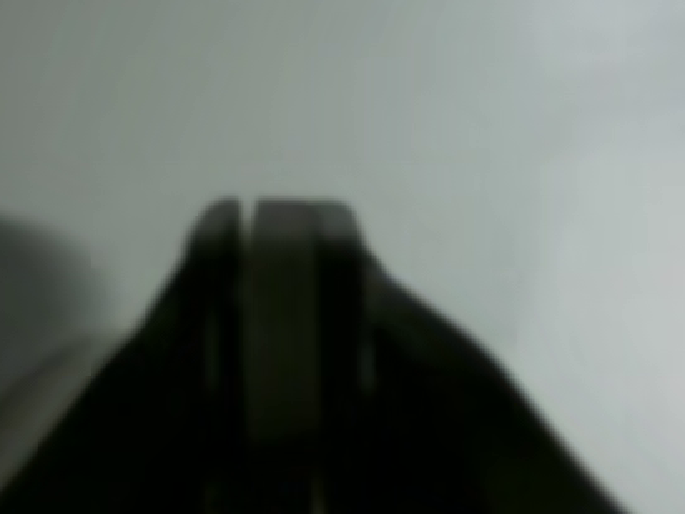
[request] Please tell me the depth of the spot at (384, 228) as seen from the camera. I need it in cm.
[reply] 11.9 cm
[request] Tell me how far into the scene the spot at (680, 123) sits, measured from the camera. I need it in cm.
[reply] 13.0 cm
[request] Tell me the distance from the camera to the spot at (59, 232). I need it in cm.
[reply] 11.3 cm
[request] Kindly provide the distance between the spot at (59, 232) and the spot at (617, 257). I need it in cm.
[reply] 7.4 cm
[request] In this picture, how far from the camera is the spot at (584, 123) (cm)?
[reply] 12.7 cm
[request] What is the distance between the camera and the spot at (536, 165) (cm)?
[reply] 12.5 cm
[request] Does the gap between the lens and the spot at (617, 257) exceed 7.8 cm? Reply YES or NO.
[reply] YES
